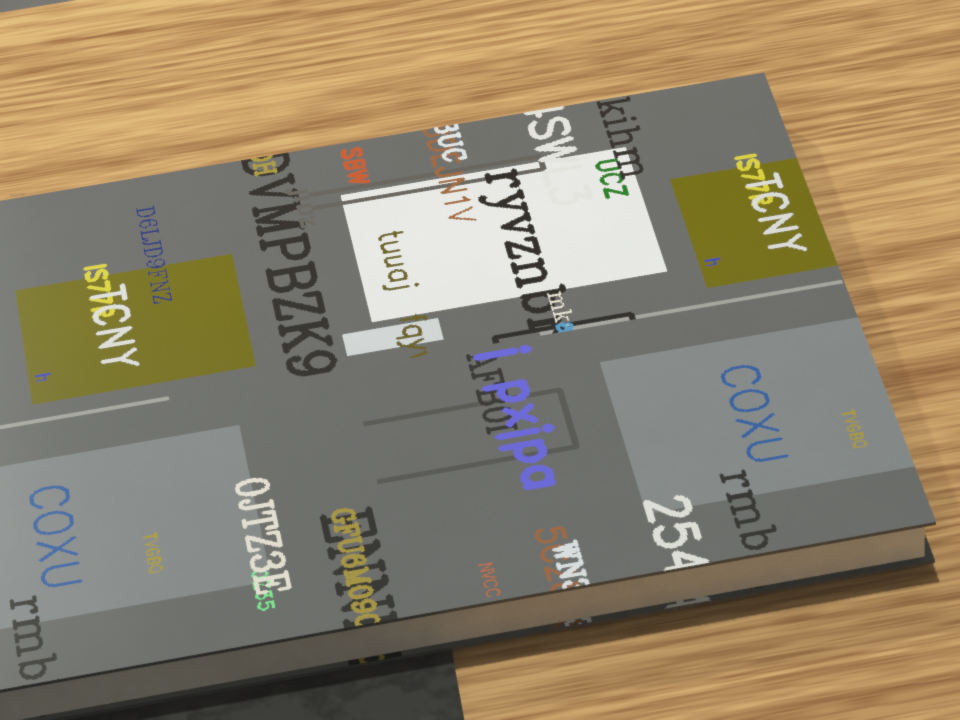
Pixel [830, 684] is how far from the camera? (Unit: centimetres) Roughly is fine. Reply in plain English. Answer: Looking through the camera, pixel [830, 684] is about 83cm away.
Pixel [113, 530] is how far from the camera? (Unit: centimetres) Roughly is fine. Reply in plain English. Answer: Looking through the camera, pixel [113, 530] is about 85cm away.
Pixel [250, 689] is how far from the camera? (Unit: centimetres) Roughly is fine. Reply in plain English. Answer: Looking through the camera, pixel [250, 689] is about 84cm away.
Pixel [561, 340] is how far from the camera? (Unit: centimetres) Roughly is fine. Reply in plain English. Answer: Looking through the camera, pixel [561, 340] is about 89cm away.
